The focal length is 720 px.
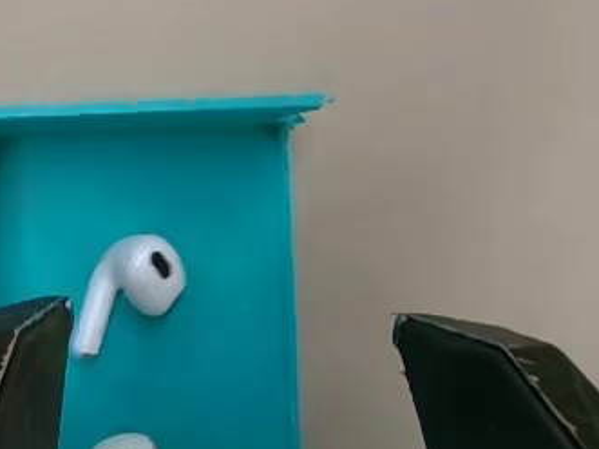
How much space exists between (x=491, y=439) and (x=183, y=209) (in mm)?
102

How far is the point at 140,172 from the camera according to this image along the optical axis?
162 mm

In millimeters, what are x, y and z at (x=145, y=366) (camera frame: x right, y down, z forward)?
(-36, 33, 163)

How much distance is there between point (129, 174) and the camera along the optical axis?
16.1 cm

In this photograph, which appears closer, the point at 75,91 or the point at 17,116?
the point at 17,116

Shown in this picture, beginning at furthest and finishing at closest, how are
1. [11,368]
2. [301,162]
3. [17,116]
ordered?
[301,162] → [17,116] → [11,368]

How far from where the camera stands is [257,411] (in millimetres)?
173

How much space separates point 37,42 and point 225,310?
7.5 centimetres

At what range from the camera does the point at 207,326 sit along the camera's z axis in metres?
0.169

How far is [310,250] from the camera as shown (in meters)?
0.178

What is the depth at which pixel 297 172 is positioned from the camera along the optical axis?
17.7 cm

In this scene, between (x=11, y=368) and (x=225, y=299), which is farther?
(x=225, y=299)

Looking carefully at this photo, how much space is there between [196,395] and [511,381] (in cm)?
10.6

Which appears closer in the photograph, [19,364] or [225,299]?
[19,364]

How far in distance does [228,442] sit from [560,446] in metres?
0.114

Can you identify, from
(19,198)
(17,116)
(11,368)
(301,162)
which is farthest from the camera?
(301,162)

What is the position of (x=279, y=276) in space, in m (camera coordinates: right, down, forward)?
(-0.005, 0.013, 0.175)

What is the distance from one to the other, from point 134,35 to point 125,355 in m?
0.074

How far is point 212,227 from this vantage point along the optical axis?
169 mm

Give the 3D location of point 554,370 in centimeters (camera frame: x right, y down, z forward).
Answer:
(2.6, 1.5, 7.7)

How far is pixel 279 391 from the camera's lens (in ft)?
0.574

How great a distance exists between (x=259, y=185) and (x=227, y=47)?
0.108ft

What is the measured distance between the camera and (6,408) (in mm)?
64
